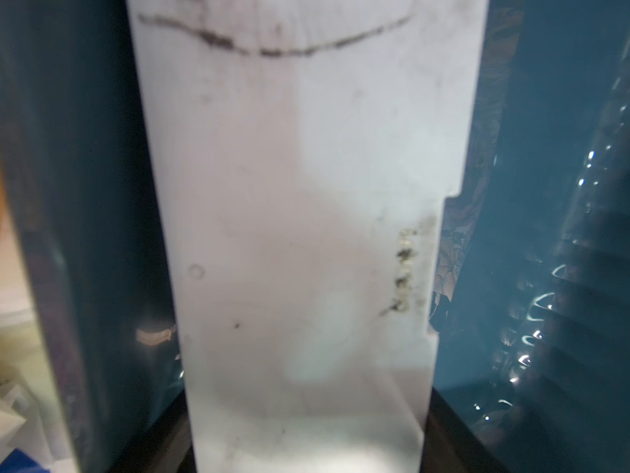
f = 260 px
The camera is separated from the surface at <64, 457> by 5 in.
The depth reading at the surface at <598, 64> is 5 in.
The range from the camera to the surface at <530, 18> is 5 in.
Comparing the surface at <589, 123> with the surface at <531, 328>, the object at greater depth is the surface at <531, 328>.
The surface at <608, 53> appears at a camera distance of 5 in.
